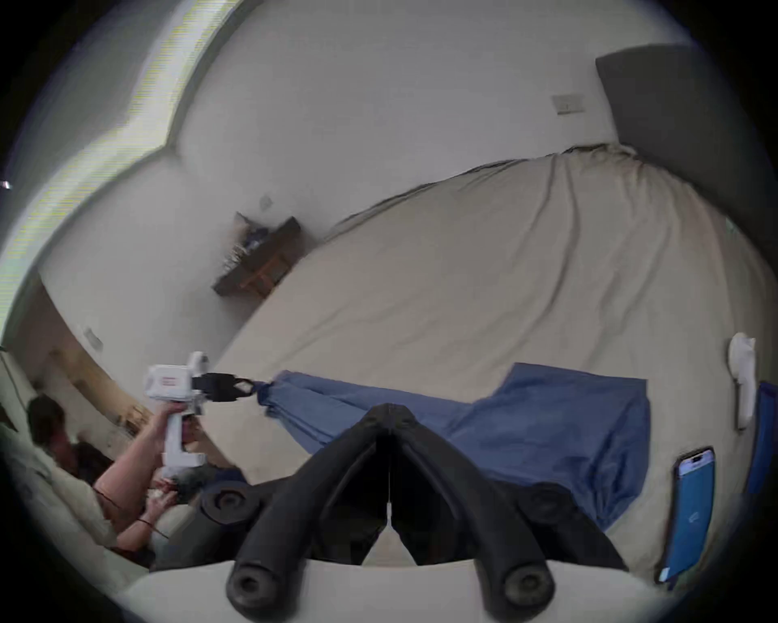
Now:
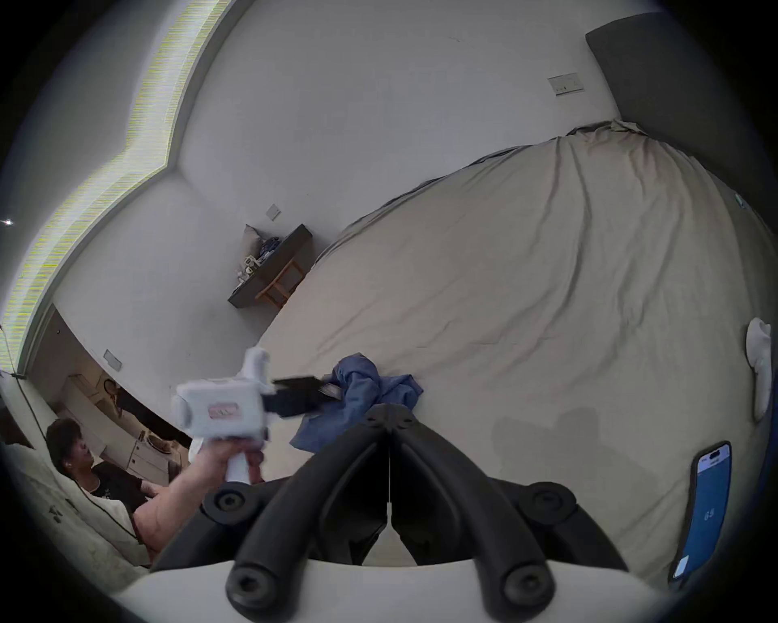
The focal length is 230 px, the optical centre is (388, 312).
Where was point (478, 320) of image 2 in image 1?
[460, 321]
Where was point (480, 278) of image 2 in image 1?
[465, 282]
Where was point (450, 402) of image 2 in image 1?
[428, 399]
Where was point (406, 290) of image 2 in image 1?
[391, 289]
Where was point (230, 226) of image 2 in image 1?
[221, 213]
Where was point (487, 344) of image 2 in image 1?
[468, 345]
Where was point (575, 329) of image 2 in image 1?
[555, 335]
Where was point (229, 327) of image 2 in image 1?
[210, 315]
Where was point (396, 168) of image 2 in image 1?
[392, 170]
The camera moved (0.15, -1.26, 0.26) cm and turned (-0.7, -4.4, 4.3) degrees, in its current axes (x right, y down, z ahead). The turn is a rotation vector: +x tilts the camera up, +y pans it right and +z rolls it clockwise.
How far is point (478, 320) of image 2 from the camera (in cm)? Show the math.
Same point in image 1: (460, 321)
Lens distortion: small
Corrected for the turn = (460, 321) rotated by (0.7, 4.4, -4.3) degrees = (480, 312)
Shift in y = 312 − 320 = -8 px, too small to triangulate
Depth by eye ≈ 37.2 cm
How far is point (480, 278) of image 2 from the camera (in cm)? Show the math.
Same point in image 1: (465, 282)
Lens distortion: small
Corrected for the turn = (465, 282) rotated by (0.7, 4.4, -4.3) degrees = (483, 272)
Shift in y = 272 − 278 = -6 px, too small to triangulate
Depth by eye ≈ 43.3 cm
